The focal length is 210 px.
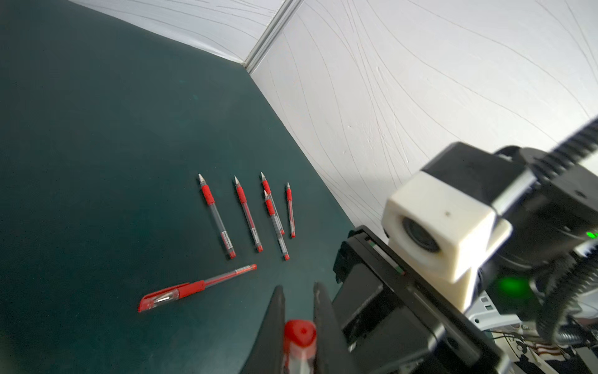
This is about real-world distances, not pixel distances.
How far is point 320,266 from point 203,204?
25.8cm

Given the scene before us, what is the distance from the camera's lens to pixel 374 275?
0.138m

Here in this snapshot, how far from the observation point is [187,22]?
0.506m

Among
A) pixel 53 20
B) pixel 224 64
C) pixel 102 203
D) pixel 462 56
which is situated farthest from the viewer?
pixel 224 64

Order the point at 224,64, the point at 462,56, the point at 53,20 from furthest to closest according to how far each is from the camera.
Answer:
the point at 224,64
the point at 462,56
the point at 53,20

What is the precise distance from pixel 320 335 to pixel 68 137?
0.328 metres

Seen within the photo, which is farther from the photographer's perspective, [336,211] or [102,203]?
[336,211]

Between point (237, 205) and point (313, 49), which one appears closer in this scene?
point (237, 205)

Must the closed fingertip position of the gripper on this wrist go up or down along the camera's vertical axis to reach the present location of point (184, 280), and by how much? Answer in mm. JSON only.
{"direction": "down", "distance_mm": 58}

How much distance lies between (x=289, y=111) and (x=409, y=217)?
2.269 ft

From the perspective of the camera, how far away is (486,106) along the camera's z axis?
50.1cm

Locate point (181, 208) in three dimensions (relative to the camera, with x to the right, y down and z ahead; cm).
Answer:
(-15.7, 3.6, 28.7)

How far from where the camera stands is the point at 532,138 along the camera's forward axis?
475mm

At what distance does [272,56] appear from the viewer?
2.380 feet

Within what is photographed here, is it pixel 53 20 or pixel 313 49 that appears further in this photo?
pixel 313 49

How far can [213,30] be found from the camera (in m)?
0.567

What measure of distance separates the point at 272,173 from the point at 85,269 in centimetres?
34.5

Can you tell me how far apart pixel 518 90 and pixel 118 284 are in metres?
0.781

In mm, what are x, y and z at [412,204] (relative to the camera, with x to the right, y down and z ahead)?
(52, 10, 93)

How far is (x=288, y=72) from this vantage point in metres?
0.712

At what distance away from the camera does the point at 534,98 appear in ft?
1.519

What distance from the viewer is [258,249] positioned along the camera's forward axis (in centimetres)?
34.0

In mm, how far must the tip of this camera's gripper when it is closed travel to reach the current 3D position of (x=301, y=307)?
286

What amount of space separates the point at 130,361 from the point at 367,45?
0.735 m

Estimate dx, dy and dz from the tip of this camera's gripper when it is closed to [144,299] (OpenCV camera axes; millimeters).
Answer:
(-151, 60, 112)

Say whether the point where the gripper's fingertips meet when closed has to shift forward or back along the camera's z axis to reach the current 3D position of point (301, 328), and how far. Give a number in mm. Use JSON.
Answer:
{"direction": "back", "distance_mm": 22}

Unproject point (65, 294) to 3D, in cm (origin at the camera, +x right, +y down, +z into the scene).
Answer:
(-19.2, 8.9, 17.4)
